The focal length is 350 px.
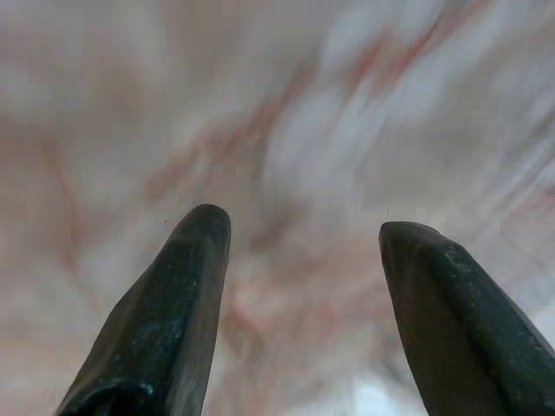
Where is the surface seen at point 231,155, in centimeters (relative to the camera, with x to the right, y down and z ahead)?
(-1.7, -1.8, 12.3)

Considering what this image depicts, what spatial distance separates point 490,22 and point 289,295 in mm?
170

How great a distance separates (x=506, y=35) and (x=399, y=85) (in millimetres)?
56

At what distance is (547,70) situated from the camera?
18.1 cm

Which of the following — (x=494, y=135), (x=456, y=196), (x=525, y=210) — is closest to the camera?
(x=494, y=135)

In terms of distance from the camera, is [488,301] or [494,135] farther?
[494,135]

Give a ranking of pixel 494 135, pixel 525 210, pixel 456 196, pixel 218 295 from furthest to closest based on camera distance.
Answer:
pixel 525 210 > pixel 456 196 > pixel 494 135 > pixel 218 295

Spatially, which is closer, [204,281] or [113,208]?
[204,281]

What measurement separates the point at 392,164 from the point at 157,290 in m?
0.137

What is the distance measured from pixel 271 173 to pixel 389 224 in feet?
0.181

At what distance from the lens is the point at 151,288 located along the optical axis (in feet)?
0.203

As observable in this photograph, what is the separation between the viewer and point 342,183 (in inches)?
6.35

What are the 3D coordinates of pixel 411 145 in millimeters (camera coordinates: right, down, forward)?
(64, -29, 167)

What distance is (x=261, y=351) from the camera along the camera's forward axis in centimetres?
26.3

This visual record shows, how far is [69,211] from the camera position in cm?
11.5

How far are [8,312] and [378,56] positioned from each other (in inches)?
6.32

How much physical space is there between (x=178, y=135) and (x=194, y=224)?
42 mm

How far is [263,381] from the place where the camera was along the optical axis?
0.319 m

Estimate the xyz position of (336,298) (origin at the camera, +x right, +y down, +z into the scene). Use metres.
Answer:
(0.043, 0.070, 0.260)

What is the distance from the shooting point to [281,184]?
0.466 feet

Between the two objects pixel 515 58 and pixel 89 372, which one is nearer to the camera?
pixel 89 372

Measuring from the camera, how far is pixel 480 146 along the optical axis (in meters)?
0.202

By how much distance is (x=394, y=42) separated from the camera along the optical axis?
120mm
